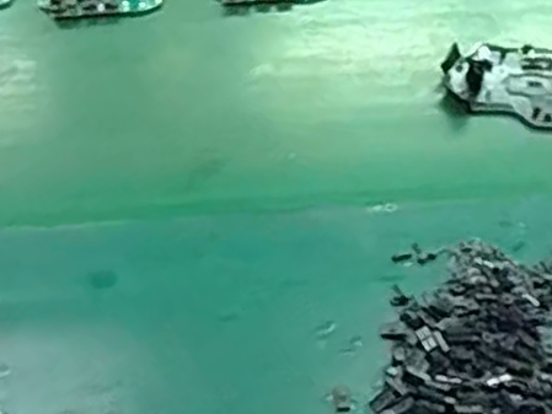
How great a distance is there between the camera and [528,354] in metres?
0.439

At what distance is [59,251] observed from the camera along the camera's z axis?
1.637 ft

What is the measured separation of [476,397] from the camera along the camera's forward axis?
16.72 inches

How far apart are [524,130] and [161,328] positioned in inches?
11.20

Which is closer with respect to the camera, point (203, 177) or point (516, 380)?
point (516, 380)

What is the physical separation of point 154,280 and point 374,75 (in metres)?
0.229

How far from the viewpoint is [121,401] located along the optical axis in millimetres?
445

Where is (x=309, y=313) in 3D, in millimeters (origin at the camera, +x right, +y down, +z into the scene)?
(20, 65, 470)

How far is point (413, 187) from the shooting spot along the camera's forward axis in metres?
0.523

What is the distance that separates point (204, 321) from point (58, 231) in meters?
0.121

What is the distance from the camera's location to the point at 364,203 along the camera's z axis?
1.689 ft

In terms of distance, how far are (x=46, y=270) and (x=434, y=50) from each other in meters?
0.327

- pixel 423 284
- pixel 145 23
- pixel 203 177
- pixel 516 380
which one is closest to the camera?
pixel 516 380

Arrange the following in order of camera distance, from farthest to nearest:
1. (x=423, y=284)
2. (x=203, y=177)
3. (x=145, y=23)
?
(x=145, y=23) → (x=203, y=177) → (x=423, y=284)

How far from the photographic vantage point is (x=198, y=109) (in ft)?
1.874

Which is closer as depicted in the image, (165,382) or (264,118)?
(165,382)

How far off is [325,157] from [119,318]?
179mm

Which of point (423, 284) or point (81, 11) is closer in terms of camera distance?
point (423, 284)

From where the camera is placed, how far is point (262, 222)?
51.0 cm

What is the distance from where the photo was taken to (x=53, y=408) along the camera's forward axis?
0.444 metres

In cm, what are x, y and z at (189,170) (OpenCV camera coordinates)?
(-6.0, -2.5, 53.8)

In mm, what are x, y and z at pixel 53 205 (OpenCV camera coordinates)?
(-152, -1, 522)

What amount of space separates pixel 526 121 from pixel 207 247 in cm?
24.2
